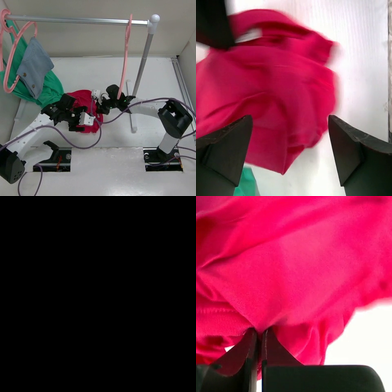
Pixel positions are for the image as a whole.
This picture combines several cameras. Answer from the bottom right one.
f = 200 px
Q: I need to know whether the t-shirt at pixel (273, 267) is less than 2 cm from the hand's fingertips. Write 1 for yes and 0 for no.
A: 0
